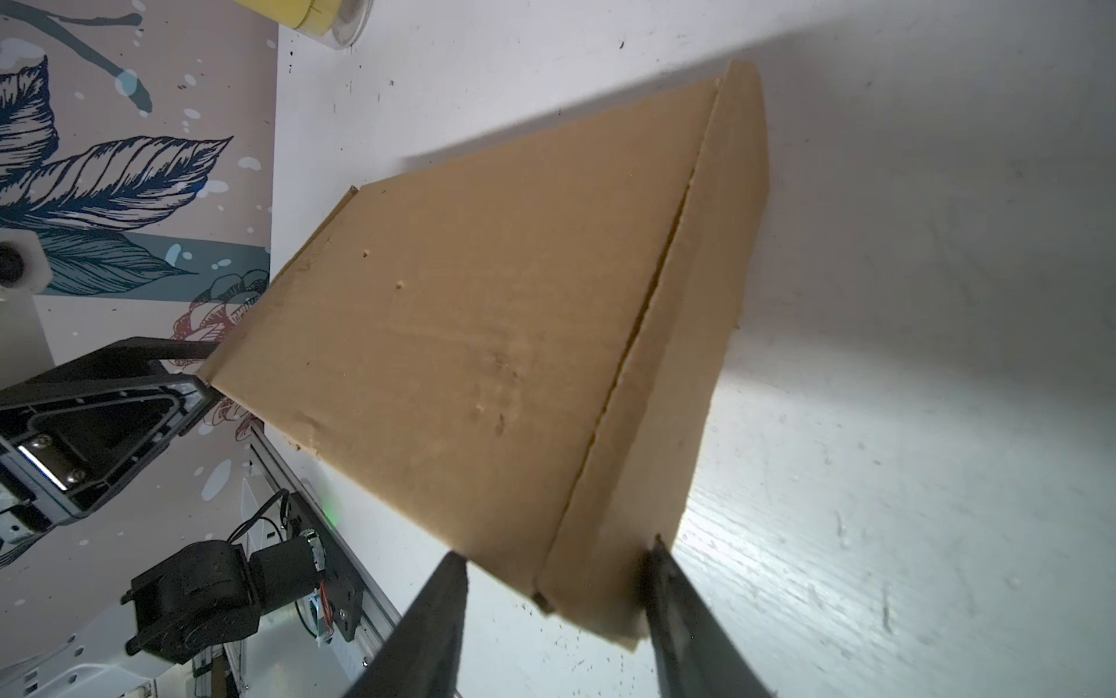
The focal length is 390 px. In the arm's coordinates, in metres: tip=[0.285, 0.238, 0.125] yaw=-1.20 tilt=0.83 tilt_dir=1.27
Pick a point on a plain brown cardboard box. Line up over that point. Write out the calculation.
Plain brown cardboard box: at (482, 345)
Going straight down, the gripper lands at: (710, 462)
Error right in the image ≈ -0.035 m
Error up in the image ≈ 0.050 m
Image right, in the arm's axes = (cos(yaw), sin(yaw)) = (cos(-1.20), sin(-1.20)) = (0.362, -0.932)
Image up, in the arm's axes = (-sin(yaw), cos(yaw)) = (0.932, 0.362)
Move = error right * image right + error up * image up = -0.035 * (0.362, -0.932) + 0.050 * (0.932, 0.362) = (0.034, 0.051) m
Target = tip + move = (0.285, 0.238) + (0.034, 0.051) = (0.319, 0.289) m
Distance to move = sqrt(0.034^2 + 0.051^2) = 0.061 m
Lined up before moving (within 0.02 m)? 0.061 >= 0.02, so no
